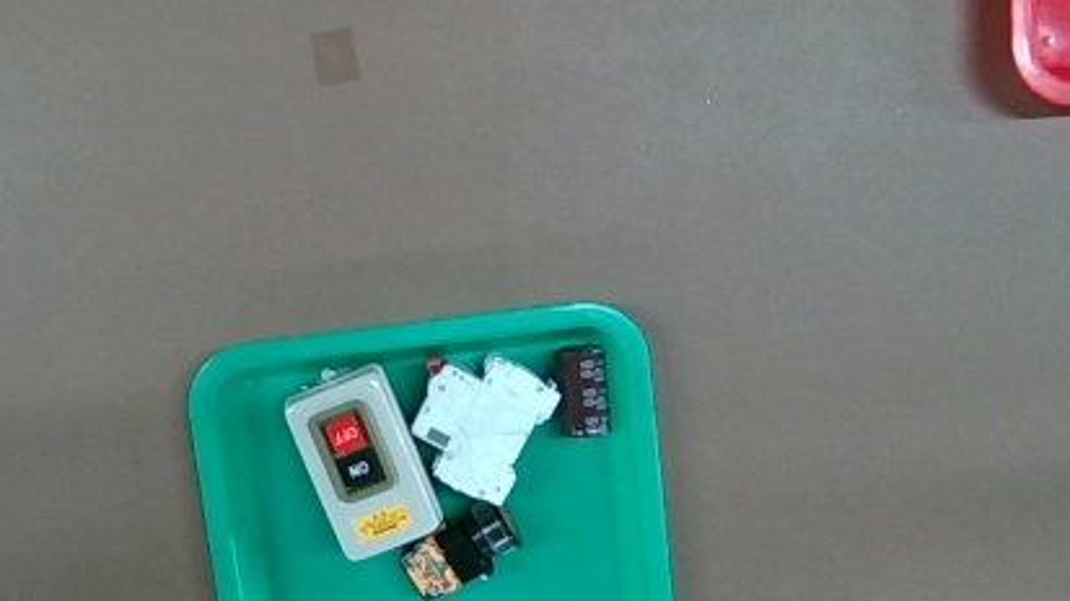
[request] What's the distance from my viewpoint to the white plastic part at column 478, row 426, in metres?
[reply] 0.564 meters from the camera.
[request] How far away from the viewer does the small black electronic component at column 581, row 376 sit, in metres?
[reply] It's roughly 0.572 meters from the lens.
